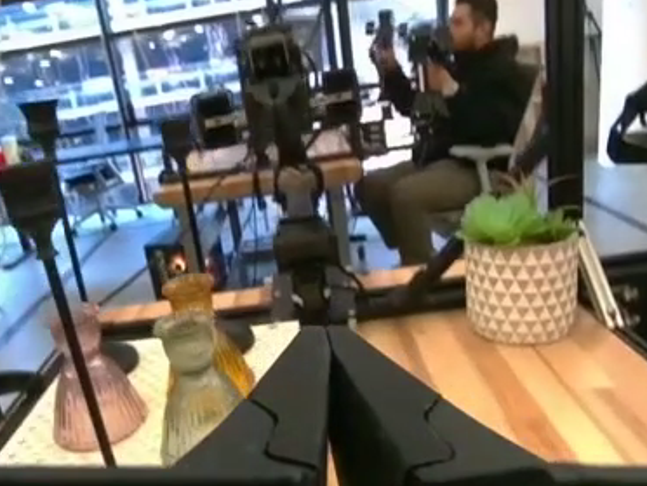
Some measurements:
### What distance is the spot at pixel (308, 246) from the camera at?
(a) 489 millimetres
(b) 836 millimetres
(b) 836 millimetres

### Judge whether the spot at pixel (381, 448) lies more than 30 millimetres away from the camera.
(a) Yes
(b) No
(a) Yes

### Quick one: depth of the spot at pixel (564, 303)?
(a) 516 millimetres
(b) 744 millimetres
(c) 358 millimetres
(b) 744 millimetres

